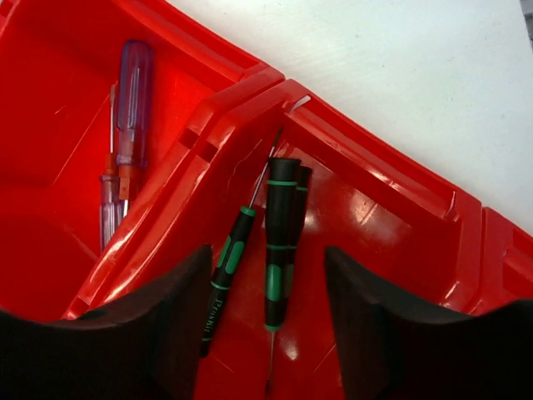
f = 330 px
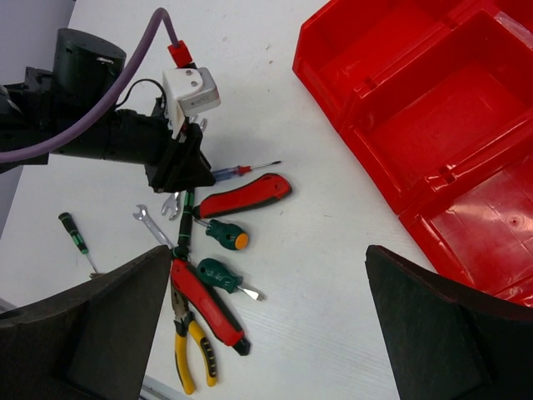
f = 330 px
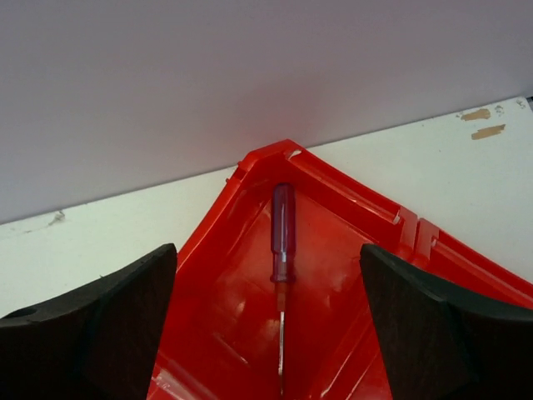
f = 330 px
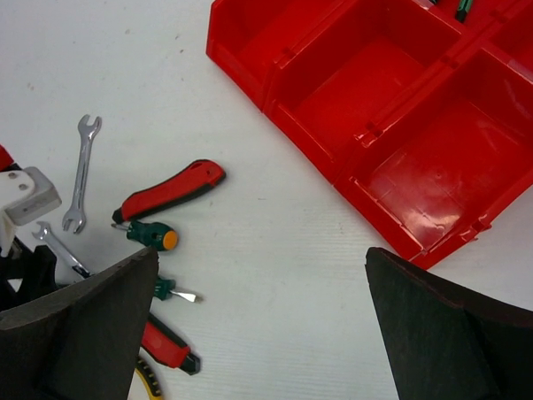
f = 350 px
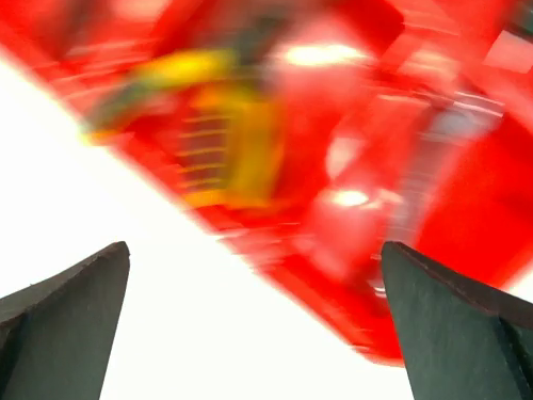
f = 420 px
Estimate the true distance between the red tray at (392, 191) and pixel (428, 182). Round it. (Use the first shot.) 2 cm
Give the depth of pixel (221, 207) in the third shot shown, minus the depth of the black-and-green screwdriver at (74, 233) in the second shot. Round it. -37 cm
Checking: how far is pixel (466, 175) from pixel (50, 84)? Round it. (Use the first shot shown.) 25 cm
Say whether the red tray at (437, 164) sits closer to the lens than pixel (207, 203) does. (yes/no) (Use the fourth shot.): Yes
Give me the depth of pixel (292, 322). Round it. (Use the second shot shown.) 39 cm
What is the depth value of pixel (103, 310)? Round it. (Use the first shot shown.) 8 cm
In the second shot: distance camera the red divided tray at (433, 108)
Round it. 37 cm
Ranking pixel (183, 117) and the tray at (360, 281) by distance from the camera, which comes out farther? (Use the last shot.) The tray at (360, 281)
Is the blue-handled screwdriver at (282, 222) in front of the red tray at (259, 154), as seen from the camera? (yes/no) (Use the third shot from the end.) No
